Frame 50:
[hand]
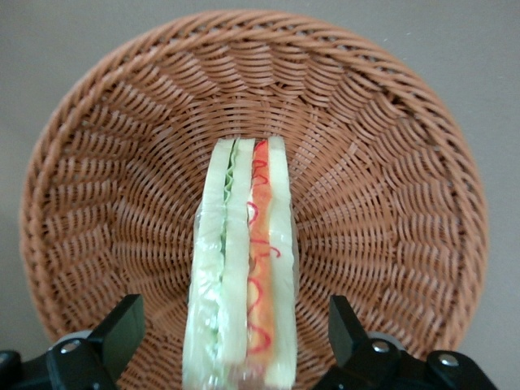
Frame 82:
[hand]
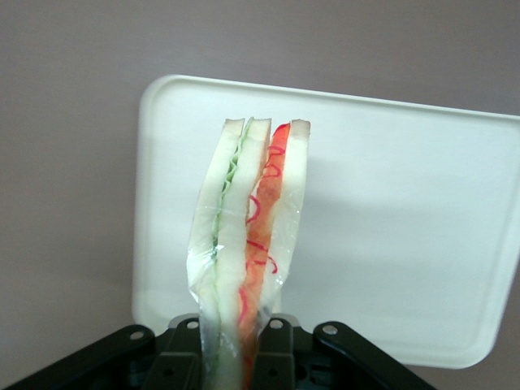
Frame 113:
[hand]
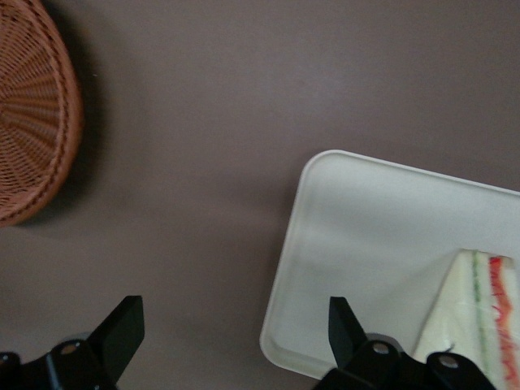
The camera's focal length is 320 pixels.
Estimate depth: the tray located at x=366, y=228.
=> approx. 0.34 m
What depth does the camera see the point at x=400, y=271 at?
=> approx. 0.34 m
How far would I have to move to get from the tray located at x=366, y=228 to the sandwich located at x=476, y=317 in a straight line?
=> approx. 0.14 m
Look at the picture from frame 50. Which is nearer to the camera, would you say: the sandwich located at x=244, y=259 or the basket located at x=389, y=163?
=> the sandwich
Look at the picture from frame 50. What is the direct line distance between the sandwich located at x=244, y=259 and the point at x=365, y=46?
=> approx. 0.13 m
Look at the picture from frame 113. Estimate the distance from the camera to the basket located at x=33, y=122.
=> approx. 0.37 m
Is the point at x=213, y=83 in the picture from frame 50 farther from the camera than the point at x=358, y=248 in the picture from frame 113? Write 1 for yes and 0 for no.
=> 0
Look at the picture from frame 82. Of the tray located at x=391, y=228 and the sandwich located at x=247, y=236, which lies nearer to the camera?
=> the sandwich
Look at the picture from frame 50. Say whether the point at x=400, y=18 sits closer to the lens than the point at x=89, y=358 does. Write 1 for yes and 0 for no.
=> 0
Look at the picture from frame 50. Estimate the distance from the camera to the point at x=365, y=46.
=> approx. 0.17 m
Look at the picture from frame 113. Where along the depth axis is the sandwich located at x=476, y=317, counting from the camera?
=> approx. 0.31 m
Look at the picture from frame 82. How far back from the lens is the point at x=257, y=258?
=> approx. 0.12 m
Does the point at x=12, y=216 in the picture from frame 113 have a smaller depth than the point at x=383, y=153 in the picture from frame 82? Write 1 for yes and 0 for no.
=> 0
